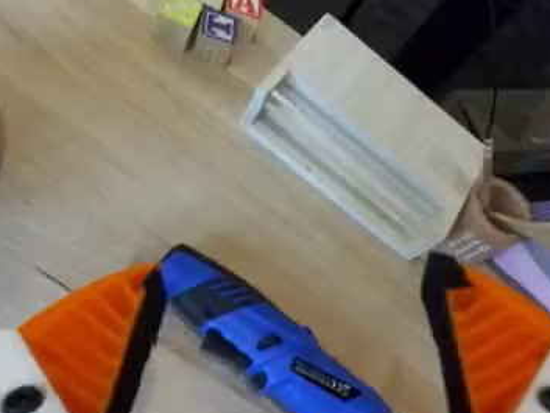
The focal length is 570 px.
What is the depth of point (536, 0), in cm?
223.5
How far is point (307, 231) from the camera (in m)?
0.45
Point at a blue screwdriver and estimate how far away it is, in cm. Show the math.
Pixel: (256, 338)
Edges: (268, 396), (314, 335)
Span in pixels = √((314 − 268)² + (396 − 335)²) = 76 px
Physical span ≈ 5.0 cm
Depth = focal length × physical span / span in pixels = 570 × 5.0 / 76 = 37.5 cm
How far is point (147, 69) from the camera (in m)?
0.46
